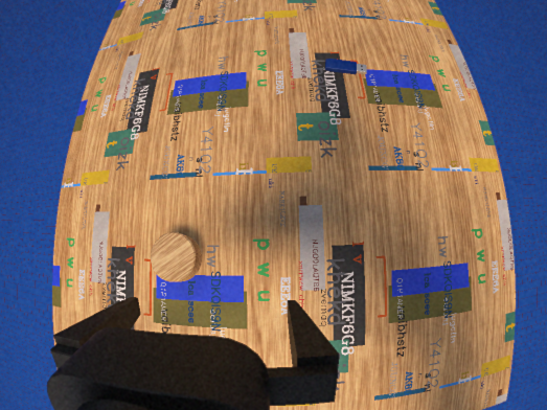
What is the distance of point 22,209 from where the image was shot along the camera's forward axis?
1269 millimetres

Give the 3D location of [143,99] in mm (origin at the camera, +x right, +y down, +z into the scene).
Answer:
(-158, -129, 312)

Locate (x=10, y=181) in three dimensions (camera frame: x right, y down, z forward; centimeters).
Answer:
(-171.7, -16.3, 132.8)

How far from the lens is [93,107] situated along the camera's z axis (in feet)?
1.04

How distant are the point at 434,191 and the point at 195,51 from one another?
0.33 meters

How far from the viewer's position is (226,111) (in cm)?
29.8

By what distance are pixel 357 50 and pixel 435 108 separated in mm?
117

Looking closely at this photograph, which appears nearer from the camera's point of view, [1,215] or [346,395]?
[346,395]

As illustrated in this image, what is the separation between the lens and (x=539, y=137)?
45.70 inches

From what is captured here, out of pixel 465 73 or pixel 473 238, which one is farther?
pixel 465 73

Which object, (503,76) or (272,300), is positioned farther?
(503,76)

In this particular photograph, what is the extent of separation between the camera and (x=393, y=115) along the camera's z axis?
0.28 meters

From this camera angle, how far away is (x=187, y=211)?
0.28 metres

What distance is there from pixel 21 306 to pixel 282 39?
184.7cm

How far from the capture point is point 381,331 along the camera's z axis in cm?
23.6

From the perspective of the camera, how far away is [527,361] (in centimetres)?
89.6

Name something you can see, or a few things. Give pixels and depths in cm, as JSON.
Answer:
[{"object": "USB stick", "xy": [344, 66], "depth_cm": 29.5}, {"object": "cylinder", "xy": [176, 257], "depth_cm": 24.4}]

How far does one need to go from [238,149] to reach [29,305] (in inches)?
66.38
